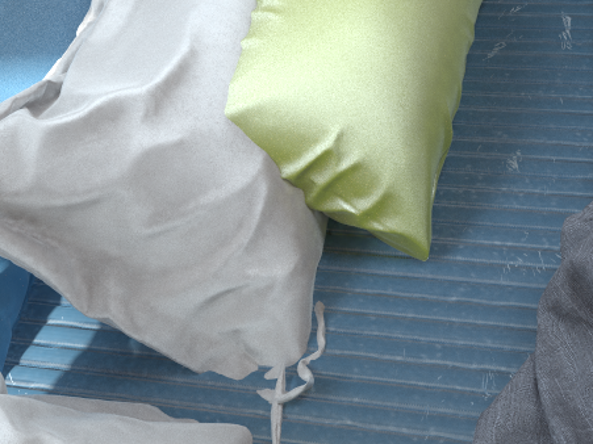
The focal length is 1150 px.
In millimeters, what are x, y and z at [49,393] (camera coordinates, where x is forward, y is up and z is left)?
(1333, -180, 267)

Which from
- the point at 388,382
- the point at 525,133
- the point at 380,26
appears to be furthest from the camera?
the point at 525,133

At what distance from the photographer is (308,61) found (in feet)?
4.26

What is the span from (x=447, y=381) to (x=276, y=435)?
0.18m

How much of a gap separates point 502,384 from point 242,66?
442mm

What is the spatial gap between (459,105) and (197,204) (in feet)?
1.35

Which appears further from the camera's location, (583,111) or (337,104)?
(583,111)

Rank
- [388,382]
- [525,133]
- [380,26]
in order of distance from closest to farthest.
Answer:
[388,382], [380,26], [525,133]

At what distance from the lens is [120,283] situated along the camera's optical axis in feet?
4.15

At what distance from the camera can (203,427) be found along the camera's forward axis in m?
1.23

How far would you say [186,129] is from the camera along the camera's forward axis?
1.25 meters

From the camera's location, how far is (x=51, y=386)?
1.34m

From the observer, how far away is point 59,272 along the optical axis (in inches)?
48.2

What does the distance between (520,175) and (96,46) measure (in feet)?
1.72

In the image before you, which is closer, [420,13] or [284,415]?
[284,415]

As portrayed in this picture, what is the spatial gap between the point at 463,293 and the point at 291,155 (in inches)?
9.6

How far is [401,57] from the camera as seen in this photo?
4.38ft

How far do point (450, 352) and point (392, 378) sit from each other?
0.22ft

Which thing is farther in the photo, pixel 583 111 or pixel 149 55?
pixel 583 111

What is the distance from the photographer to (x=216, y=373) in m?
1.30

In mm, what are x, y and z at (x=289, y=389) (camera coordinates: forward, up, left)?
(1273, -171, 6)

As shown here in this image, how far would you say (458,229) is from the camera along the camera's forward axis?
1.36 m

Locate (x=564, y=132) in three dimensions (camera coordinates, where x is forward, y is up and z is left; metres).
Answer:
(1.42, 0.11, -0.33)
